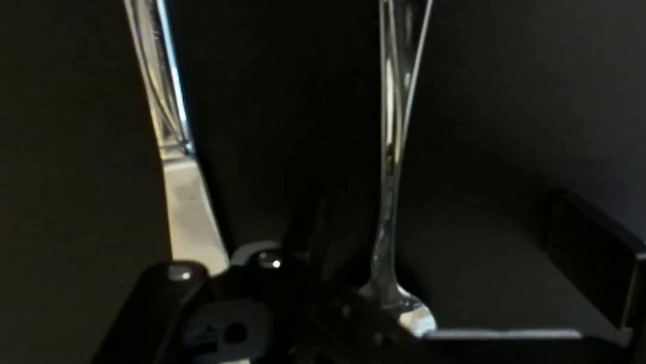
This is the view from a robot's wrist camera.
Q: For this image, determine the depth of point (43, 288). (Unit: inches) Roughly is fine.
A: Point (43, 288) sits about 7 in away.
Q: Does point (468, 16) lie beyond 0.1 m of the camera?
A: Yes
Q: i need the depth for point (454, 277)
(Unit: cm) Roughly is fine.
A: Somewhere near 17 cm.
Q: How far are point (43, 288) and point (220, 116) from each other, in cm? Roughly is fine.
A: Just about 8 cm.
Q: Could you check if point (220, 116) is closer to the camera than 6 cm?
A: No
